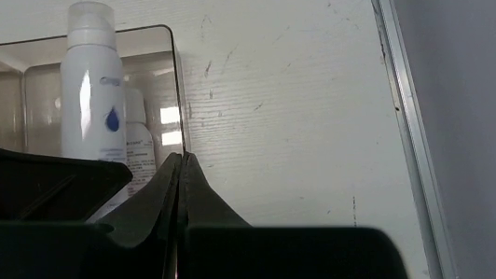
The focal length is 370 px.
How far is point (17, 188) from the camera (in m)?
0.197
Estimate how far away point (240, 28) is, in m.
0.352
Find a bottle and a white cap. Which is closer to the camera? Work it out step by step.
Bottle: pixel (92, 95), depth ≈ 22.1 cm
White cap: pixel (134, 98), depth ≈ 31.0 cm
Depths: 22.1 < 31.0
Closer to the camera: bottle
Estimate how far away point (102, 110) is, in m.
0.223
